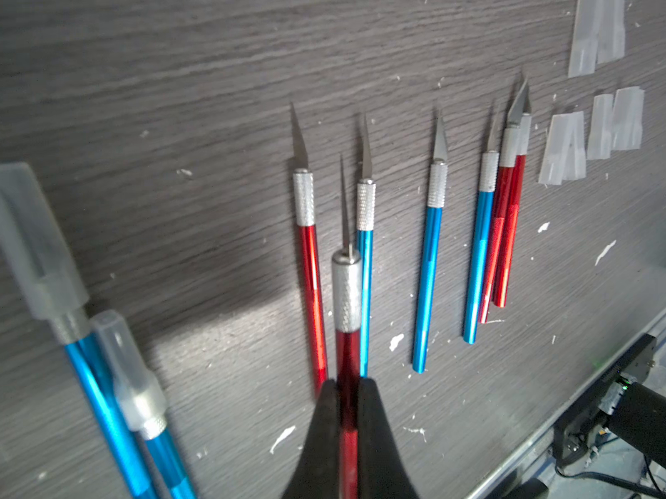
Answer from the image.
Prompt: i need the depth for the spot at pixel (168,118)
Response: 89mm

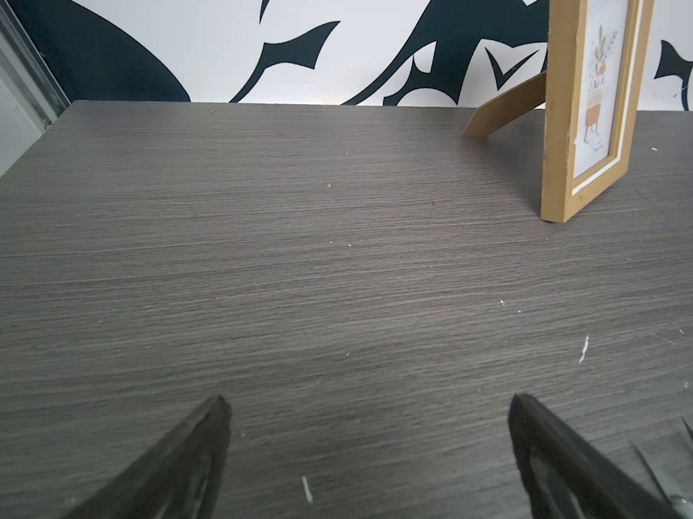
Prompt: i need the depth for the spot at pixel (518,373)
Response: 167mm

